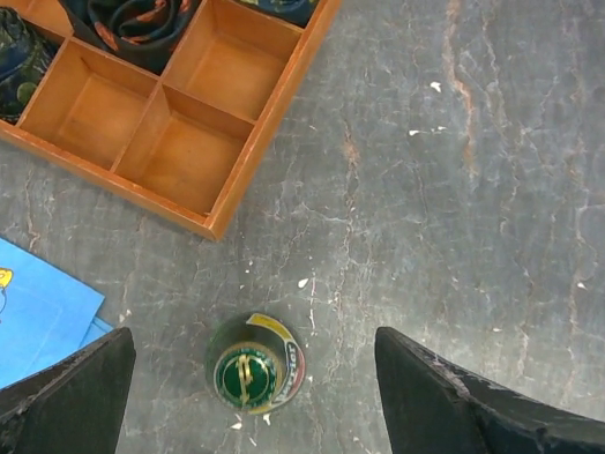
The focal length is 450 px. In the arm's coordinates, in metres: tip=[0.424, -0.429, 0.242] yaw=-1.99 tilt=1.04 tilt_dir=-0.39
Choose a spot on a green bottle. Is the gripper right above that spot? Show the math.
Green bottle: pixel (255, 363)
Going straight down, the gripper lands at: (257, 337)
Error right in the picture ≈ 0.000 m
Error up in the picture ≈ -0.011 m
Picture right, in the arm's axes = (cos(yaw), sin(yaw)) = (cos(-1.99), sin(-1.99)) = (-0.407, -0.913)
Picture up, in the arm's axes = (-sin(yaw), cos(yaw)) = (0.913, -0.407)
Move = error right × picture right + error up × picture up = 0.000 × (-0.407, -0.913) + (-0.011) × (0.913, -0.407) = (-0.010, 0.004) m
New position = tip + move = (0.424, -0.429) + (-0.010, 0.004) = (0.414, -0.425) m
Length of the move = √((-0.010)² + 0.004²) = 0.011 m
Lined up (within 0.02 m)? 0.011 < 0.02, so yes
